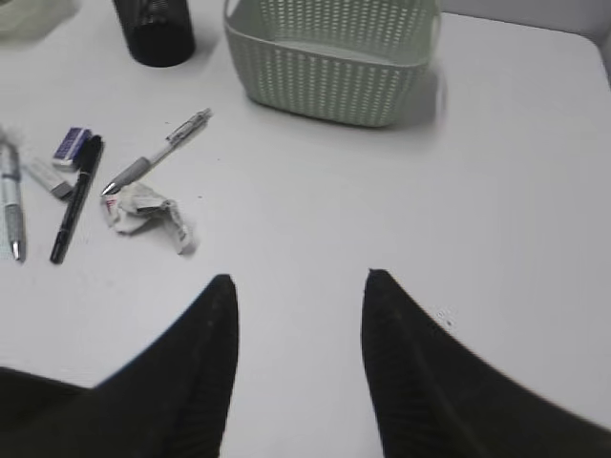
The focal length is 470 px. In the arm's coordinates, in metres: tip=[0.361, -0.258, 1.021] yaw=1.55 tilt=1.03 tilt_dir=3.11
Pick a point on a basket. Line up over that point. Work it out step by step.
Basket: at (340, 61)
Spot straight below the gripper: (289, 448)
Error right in the image ≈ 0.043 m
Error up in the image ≈ 0.298 m
Image right, in the arm's axes = (cos(yaw), sin(yaw)) = (cos(1.55), sin(1.55)) = (0.021, 1.000)
Image up, in the arm's axes = (-sin(yaw), cos(yaw)) = (-1.000, 0.021)
Move = error right * image right + error up * image up = 0.043 * (0.021, 1.000) + 0.298 * (-1.000, 0.021) = (-0.297, 0.049) m
New position = tip + move = (0.361, -0.258) + (-0.297, 0.049) = (0.064, -0.209) m
Distance to move = sqrt((-0.297)^2 + 0.049^2) = 0.301 m
Lined up already (within 0.02 m)? 0.301 >= 0.02, so no
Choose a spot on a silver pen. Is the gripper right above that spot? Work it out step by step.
Silver pen: at (136, 171)
Spot straight below the gripper: (289, 448)
Error right in the image ≈ -0.141 m
Error up in the image ≈ 0.231 m
Image right, in the arm's axes = (cos(yaw), sin(yaw)) = (cos(1.55), sin(1.55)) = (0.021, 1.000)
Image up, in the arm's axes = (-sin(yaw), cos(yaw)) = (-1.000, 0.021)
Move = error right * image right + error up * image up = -0.141 * (0.021, 1.000) + 0.231 * (-1.000, 0.021) = (-0.234, -0.136) m
New position = tip + move = (0.361, -0.258) + (-0.234, -0.136) = (0.127, -0.394) m
Distance to move = sqrt((-0.234)^2 + (-0.136)^2) = 0.271 m
Lined up (within 0.02 m)? 0.271 >= 0.02, so no
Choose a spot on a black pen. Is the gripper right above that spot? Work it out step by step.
Black pen: at (90, 155)
Spot straight below the gripper: (289, 448)
Error right in the image ≈ -0.186 m
Error up in the image ≈ 0.248 m
Image right, in the arm's axes = (cos(yaw), sin(yaw)) = (cos(1.55), sin(1.55)) = (0.021, 1.000)
Image up, in the arm's axes = (-sin(yaw), cos(yaw)) = (-1.000, 0.021)
Move = error right * image right + error up * image up = -0.186 * (0.021, 1.000) + 0.248 * (-1.000, 0.021) = (-0.252, -0.181) m
New position = tip + move = (0.361, -0.258) + (-0.252, -0.181) = (0.109, -0.439) m
Distance to move = sqrt((-0.252)^2 + (-0.181)^2) = 0.310 m
Lined up (within 0.02 m)? 0.310 >= 0.02, so no
